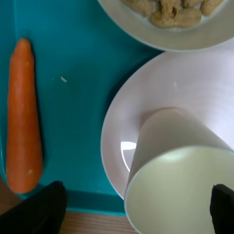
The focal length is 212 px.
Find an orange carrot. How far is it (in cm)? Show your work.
Location: (22, 117)
Endpoints: (24, 38), (24, 193)
Span in pixels = 193 - 38 = 155 px
Real span ≈ 14.1 cm
Distance from the camera = focal length × real span / span in pixels = 212 × 14.1 / 155 = 19.3 cm
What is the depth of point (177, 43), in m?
0.139
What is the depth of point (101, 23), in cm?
16.6
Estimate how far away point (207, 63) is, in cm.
16.9
